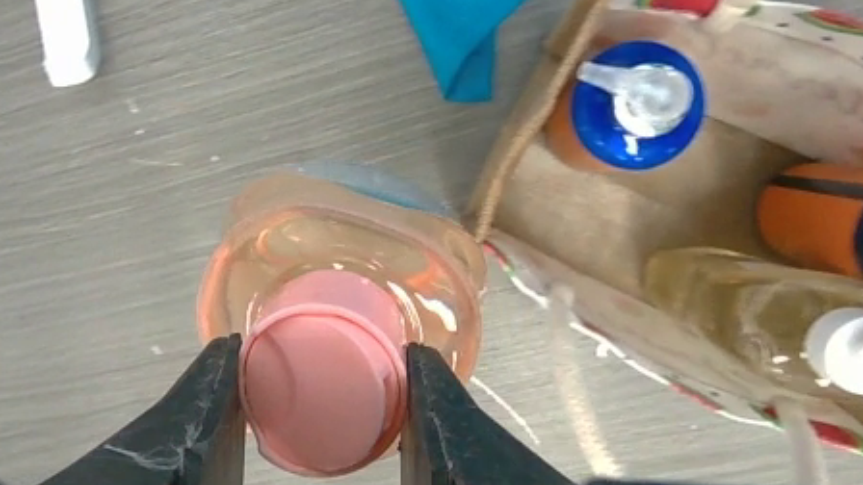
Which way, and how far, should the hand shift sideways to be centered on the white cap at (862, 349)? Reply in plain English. 7.7 inches to the right, more or less.
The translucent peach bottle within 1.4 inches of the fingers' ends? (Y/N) Y
